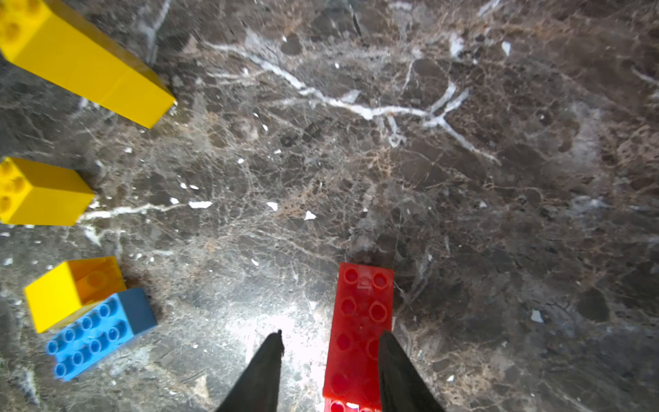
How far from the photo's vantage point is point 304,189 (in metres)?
0.165

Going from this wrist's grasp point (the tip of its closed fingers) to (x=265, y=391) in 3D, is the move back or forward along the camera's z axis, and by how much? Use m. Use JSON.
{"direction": "back", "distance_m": 0.025}

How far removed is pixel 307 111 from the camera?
0.168 meters

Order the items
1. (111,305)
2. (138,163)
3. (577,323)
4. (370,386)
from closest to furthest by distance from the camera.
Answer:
(370,386) → (577,323) → (111,305) → (138,163)

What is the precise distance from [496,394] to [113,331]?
249 mm

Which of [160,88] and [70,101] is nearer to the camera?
[160,88]

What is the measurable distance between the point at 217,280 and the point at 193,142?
0.332ft

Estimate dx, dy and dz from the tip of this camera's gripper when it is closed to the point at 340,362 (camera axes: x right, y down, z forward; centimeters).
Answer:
(0.6, 1.7, 1.6)

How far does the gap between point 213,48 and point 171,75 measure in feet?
0.132

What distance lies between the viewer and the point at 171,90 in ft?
0.613

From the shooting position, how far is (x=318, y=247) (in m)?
0.161

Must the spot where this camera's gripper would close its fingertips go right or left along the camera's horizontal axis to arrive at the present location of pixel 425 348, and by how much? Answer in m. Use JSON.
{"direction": "right", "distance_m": 0.062}

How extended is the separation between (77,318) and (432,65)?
0.300 m

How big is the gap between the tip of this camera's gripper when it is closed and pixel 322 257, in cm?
6.8

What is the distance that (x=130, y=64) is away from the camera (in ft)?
0.495

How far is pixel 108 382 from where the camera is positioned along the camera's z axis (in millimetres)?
179

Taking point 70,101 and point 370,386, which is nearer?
point 370,386

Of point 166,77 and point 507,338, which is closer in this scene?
point 507,338

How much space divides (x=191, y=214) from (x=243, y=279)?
6.2 cm

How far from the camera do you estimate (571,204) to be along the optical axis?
13.9cm

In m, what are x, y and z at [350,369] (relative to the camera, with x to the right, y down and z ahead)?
(0.012, 0.070, 0.110)

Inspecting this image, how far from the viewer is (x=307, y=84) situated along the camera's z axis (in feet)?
0.556

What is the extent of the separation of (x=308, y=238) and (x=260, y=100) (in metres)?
0.103

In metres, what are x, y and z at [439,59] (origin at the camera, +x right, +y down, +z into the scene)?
(0.077, -0.096, 0.156)

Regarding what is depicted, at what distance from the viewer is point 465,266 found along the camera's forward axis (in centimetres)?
14.6

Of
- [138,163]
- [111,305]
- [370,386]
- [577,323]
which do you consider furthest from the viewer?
[138,163]

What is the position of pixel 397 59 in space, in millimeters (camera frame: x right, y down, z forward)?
(50, -98, 160)
